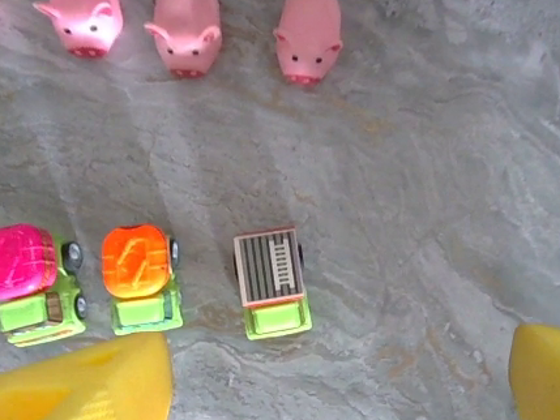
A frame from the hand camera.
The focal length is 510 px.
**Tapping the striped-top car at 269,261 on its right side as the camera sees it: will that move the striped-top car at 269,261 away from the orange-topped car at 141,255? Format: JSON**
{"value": "no"}

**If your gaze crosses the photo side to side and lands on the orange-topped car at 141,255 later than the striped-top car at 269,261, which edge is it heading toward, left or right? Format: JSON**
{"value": "left"}

